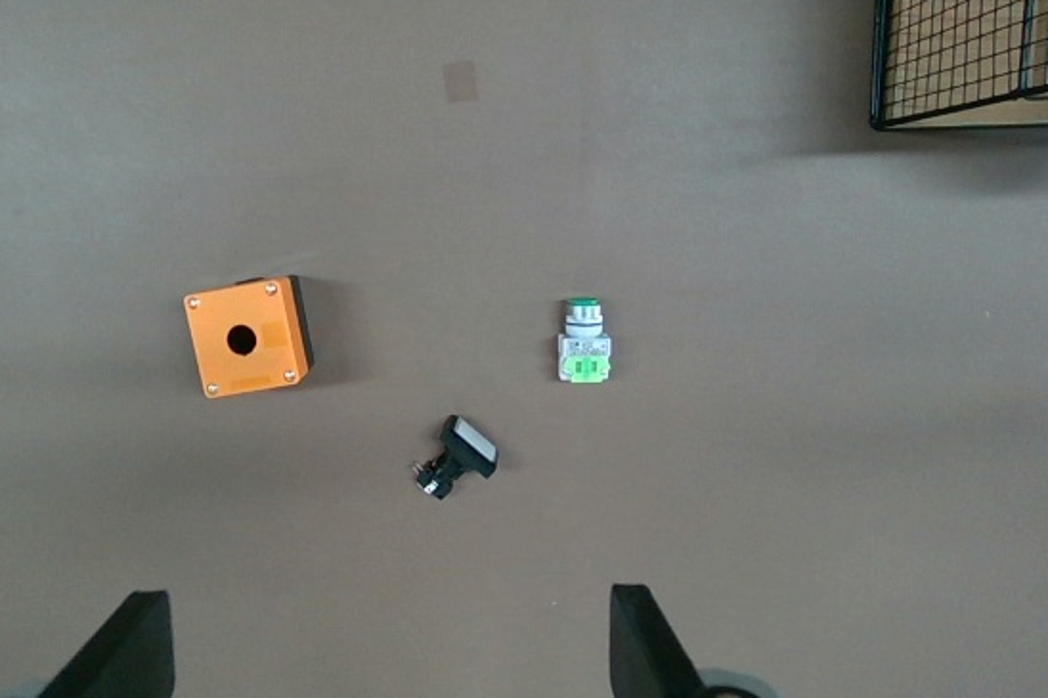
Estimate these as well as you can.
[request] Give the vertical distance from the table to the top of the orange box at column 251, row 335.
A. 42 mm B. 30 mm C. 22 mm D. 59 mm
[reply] D
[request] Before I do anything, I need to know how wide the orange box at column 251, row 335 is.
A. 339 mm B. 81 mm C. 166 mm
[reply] B
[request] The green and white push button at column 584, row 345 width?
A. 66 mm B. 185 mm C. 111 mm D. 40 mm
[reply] D
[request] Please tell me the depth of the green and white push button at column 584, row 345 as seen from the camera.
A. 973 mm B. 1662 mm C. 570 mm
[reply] C
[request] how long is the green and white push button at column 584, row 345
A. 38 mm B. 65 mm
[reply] B
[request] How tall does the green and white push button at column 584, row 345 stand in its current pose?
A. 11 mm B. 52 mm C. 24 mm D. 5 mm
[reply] C
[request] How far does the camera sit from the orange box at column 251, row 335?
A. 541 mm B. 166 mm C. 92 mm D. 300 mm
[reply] A
